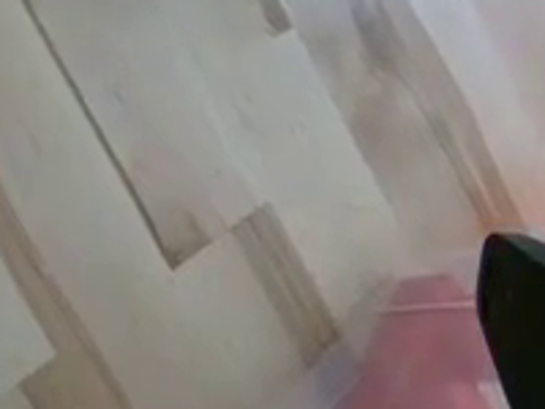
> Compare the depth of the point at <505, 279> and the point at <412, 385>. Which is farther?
the point at <412, 385>
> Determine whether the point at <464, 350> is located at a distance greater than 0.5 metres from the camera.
no
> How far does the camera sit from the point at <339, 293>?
around 0.30 metres
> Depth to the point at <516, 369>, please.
around 0.11 metres
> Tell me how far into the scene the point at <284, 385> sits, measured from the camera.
around 0.28 metres
